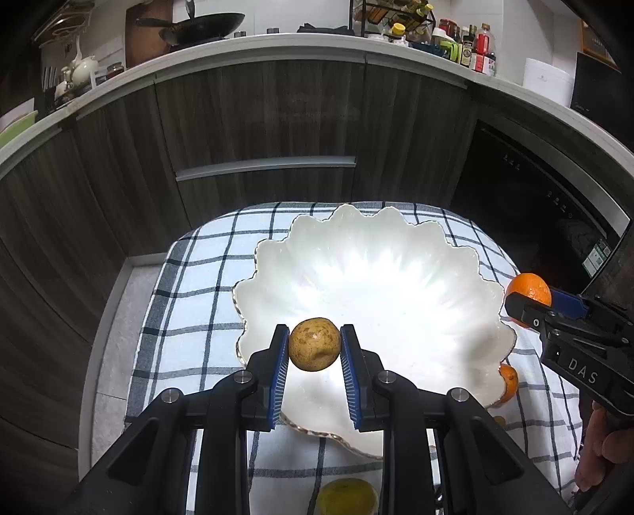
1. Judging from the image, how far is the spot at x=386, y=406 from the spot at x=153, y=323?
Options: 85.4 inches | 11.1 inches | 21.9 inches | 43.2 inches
11.1 inches
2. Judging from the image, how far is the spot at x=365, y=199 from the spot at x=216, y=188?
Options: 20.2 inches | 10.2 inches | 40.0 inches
20.2 inches
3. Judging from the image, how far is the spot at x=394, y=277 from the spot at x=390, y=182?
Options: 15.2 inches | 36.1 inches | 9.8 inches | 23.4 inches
23.4 inches
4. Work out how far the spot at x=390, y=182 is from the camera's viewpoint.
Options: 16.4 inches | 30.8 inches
30.8 inches
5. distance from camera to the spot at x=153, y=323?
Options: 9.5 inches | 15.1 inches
9.5 inches
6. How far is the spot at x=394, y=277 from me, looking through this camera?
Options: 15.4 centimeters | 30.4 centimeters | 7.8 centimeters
30.4 centimeters
